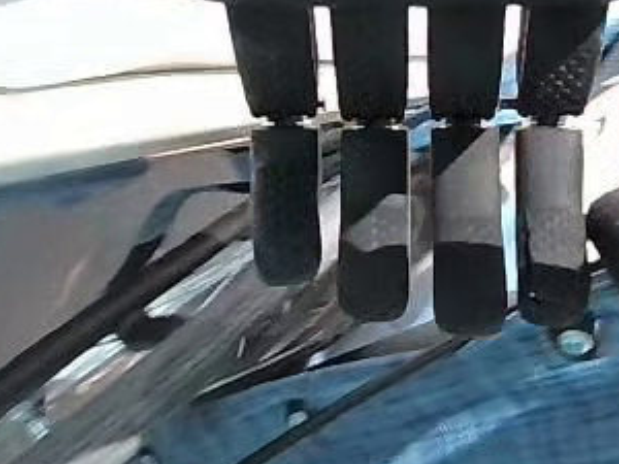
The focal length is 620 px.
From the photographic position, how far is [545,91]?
0.388ft

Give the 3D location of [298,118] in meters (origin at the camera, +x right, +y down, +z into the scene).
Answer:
(-0.002, -0.025, 0.140)

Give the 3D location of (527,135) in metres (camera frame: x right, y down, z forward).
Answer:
(0.045, -0.020, 0.123)

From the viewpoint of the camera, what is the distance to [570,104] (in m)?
0.12

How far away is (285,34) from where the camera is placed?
4.86 inches

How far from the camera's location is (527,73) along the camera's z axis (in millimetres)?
117

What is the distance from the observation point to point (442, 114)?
130 mm

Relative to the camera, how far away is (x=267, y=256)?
0.468 feet

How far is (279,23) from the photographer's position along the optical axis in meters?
0.12

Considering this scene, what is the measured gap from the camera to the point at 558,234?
4.67 inches

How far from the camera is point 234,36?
124 millimetres
